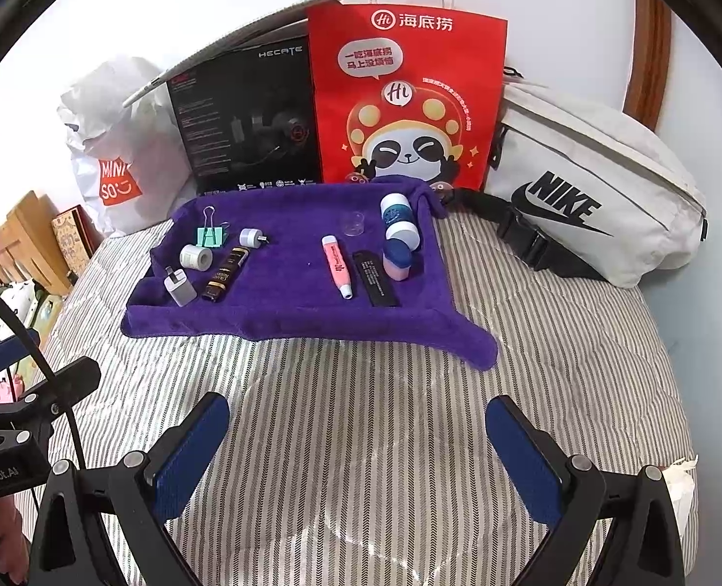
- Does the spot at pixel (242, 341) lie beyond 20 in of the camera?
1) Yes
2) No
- 2
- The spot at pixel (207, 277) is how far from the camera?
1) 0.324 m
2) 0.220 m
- 1
